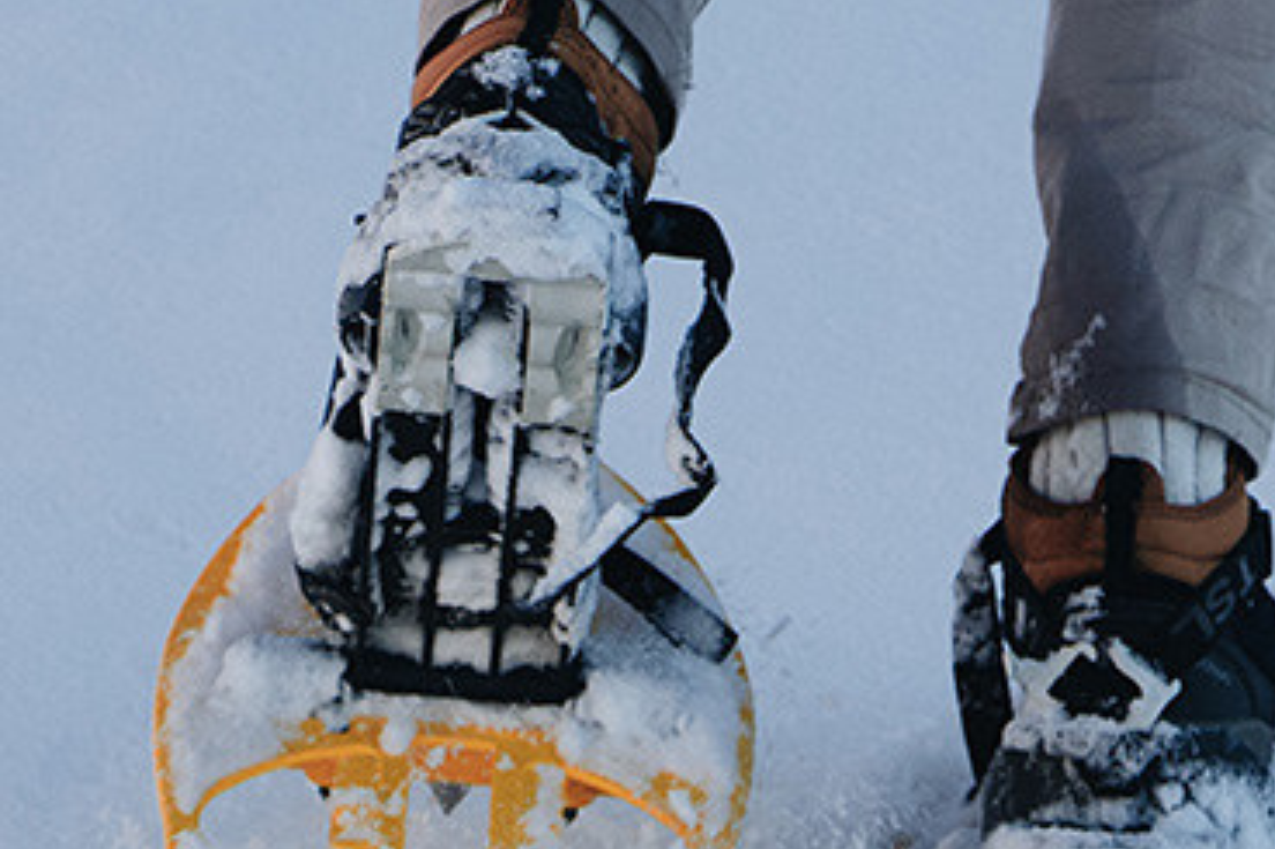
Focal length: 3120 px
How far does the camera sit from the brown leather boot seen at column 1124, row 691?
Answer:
124.6 centimetres
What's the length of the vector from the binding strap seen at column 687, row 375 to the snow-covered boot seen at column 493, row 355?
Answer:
10.8 centimetres
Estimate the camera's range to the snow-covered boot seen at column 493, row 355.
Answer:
115.7 centimetres
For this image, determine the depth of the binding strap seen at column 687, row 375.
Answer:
123.9 centimetres
